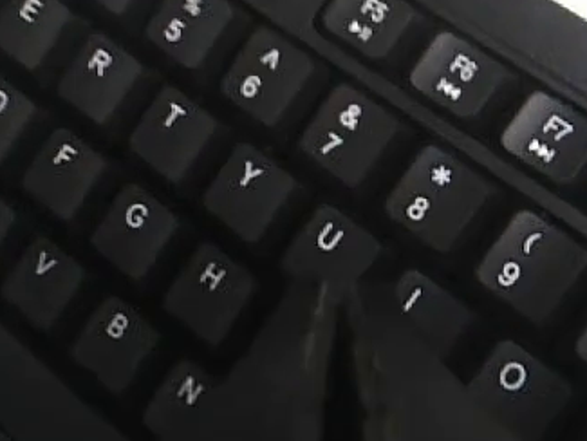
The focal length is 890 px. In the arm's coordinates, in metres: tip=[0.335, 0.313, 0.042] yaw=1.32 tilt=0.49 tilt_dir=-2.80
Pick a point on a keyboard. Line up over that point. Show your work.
Keyboard: at (105, 69)
Spot straight below the gripper: (388, 347)
Offset right in the image ≈ -0.057 m
Offset up in the image ≈ 0.049 m
Image right, in the arm's axes = (cos(yaw), sin(yaw)) = (cos(1.32), sin(1.32)) = (0.248, 0.969)
Image up, in the arm's axes = (-sin(yaw), cos(yaw)) = (-0.969, 0.248)
Move = offset right * image right + offset up * image up = -0.057 * (0.248, 0.969) + 0.049 * (-0.969, 0.248) = (-0.062, -0.043) m
Goal = tip + move = (0.335, 0.313) + (-0.062, -0.043) = (0.273, 0.270) m
Distance to move = sqrt((-0.062)^2 + (-0.043)^2) = 0.075 m
Lined up already (within 0.02 m)? 0.075 >= 0.02, so no
